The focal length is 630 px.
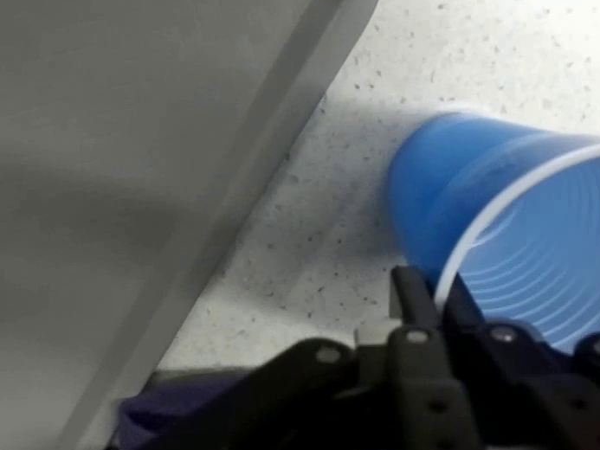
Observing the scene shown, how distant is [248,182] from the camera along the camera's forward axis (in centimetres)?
24.4

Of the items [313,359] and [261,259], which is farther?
[261,259]

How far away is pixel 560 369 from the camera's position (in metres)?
0.11

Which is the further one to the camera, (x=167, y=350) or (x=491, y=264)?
(x=167, y=350)

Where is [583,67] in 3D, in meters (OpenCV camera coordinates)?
(0.111, -0.062, 0.249)

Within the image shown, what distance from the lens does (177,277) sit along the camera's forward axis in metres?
0.26

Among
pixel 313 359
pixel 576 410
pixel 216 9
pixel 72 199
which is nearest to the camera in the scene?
pixel 576 410

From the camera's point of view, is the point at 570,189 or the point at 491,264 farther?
the point at 491,264

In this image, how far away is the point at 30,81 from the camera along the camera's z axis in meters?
0.24

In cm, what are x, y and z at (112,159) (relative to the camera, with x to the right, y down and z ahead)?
(-7.4, -2.6, 25.1)

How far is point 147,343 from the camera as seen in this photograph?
10.41 inches

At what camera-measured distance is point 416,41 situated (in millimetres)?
243

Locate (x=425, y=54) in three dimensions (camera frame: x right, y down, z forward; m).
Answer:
(0.048, -0.066, 0.244)

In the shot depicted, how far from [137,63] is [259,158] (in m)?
0.06

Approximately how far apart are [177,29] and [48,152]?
7.0 cm

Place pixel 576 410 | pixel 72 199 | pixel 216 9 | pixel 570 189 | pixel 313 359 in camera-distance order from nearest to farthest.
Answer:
pixel 576 410
pixel 313 359
pixel 570 189
pixel 216 9
pixel 72 199

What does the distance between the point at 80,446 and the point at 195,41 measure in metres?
0.18

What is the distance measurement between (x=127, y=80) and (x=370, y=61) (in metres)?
0.09

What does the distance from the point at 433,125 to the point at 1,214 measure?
0.18 m

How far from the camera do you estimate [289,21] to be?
9.29 inches

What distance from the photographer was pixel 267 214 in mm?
265

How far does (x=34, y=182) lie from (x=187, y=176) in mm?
60

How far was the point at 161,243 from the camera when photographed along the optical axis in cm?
26.5
